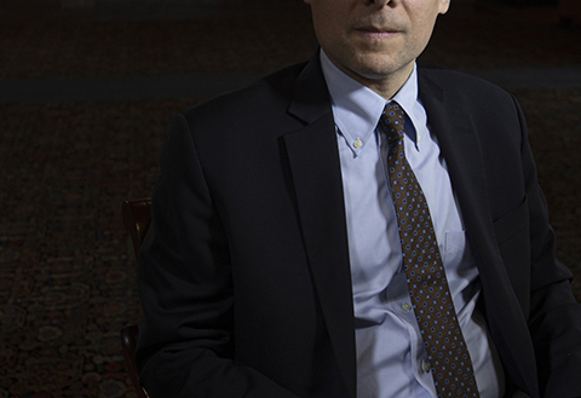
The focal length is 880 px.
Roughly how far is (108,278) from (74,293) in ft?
0.46

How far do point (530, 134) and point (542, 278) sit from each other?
3295 millimetres

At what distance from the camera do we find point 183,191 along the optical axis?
1146 millimetres

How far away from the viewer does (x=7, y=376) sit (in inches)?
92.1

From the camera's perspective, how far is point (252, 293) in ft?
3.74

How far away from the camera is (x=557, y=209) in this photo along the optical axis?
356cm

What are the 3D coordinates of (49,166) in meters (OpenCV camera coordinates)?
(-1.12, -0.15, 4.07)

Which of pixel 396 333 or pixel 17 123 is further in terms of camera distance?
pixel 17 123

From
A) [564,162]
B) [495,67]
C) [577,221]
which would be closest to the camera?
[577,221]

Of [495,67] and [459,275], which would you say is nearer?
[459,275]

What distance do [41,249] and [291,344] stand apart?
86.2 inches

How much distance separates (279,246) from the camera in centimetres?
114

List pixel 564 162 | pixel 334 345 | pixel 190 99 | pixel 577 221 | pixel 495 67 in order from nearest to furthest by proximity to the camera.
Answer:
pixel 334 345 < pixel 577 221 < pixel 564 162 < pixel 190 99 < pixel 495 67

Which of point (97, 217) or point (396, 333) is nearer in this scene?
point (396, 333)

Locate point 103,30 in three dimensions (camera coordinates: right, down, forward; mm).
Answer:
(-1639, -1474, 7732)

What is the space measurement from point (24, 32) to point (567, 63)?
14.7 ft

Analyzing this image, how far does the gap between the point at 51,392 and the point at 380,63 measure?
1470mm

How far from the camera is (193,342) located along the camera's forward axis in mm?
1166

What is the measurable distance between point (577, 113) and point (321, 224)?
4205mm

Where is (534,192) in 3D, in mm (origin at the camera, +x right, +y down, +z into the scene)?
(383, -9, 1384)

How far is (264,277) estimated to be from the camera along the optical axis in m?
1.13

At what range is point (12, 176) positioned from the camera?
3.93m

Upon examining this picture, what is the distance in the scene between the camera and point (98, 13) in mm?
8385
